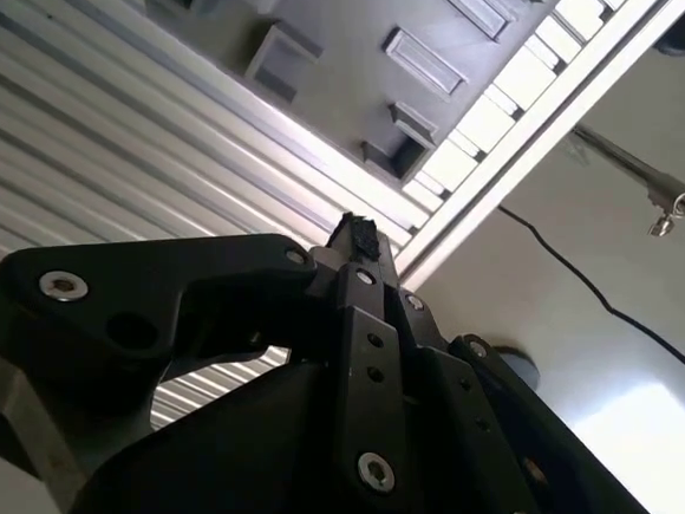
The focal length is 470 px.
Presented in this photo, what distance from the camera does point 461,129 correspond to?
1.128 ft

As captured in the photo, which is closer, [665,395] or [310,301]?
[310,301]

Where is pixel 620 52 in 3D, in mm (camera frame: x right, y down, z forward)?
(189, -139, 313)

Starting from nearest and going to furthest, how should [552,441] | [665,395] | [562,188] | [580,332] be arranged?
1. [552,441]
2. [562,188]
3. [580,332]
4. [665,395]

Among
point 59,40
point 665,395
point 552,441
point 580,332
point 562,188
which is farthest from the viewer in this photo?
point 665,395

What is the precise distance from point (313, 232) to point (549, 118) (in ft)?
0.658

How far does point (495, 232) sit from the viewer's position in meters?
1.286

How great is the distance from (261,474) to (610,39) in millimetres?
360

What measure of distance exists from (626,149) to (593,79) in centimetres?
100.6

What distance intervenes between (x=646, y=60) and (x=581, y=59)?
3.139 ft

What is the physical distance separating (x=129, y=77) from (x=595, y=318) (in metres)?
1.498

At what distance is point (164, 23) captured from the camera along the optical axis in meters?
0.309

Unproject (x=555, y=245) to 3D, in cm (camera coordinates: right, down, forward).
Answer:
(60.2, -3.3, 130.9)

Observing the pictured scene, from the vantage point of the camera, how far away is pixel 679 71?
3.486 feet

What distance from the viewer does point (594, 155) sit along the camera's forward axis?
1173 millimetres

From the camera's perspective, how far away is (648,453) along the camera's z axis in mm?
1780

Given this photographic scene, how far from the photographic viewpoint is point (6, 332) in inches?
2.61

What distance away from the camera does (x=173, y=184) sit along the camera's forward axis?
14.58 inches

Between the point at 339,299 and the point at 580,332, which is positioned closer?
the point at 339,299

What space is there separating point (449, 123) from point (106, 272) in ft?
0.981

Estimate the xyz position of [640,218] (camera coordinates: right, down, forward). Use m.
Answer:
(0.818, -0.107, 1.263)

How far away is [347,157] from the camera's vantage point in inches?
14.08
